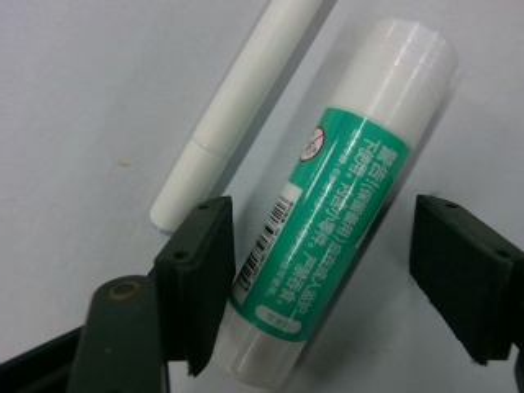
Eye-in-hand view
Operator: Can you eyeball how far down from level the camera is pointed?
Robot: 79 deg
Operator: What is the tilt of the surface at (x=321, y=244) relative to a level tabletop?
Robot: 11 deg
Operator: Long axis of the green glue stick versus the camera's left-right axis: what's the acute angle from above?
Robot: 62 deg
